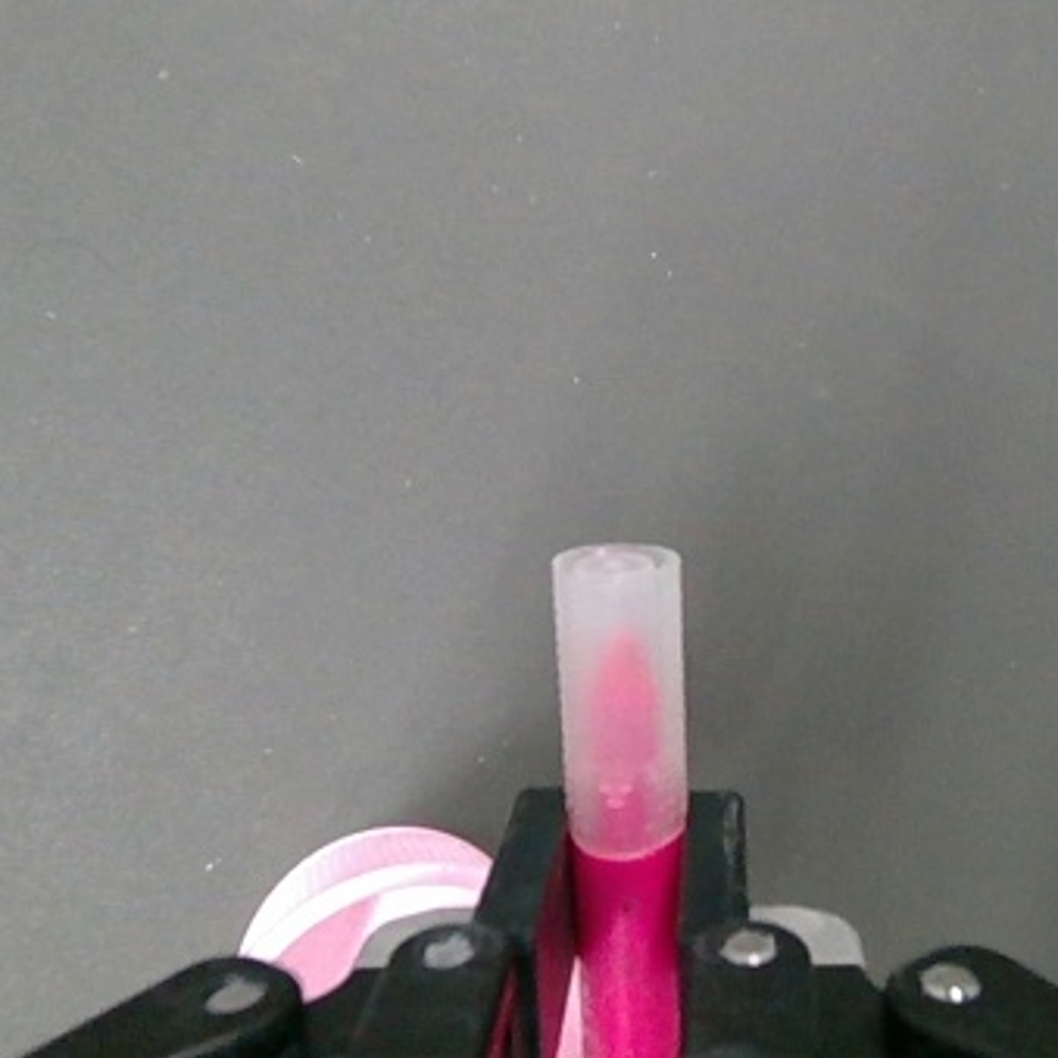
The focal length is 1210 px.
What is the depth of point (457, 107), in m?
0.383
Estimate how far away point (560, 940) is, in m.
0.143
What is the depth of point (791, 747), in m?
0.381
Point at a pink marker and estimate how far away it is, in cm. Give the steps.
Position in the image: (613, 588)
Edges: (574, 872), (677, 868)
Size in pixels = sqrt((677 - 574)**2 + (872 - 868)**2) = 103 px
Actual size ~ 1.2 cm
Distance = focal length * actual size / size in pixels = 1210 * 1.2 / 103 = 14.1 cm
